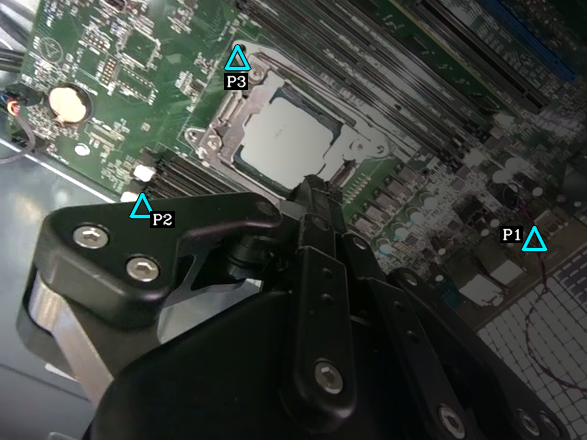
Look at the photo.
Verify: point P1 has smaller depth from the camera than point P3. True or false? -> False
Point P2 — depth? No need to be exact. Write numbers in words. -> Eight centimetres
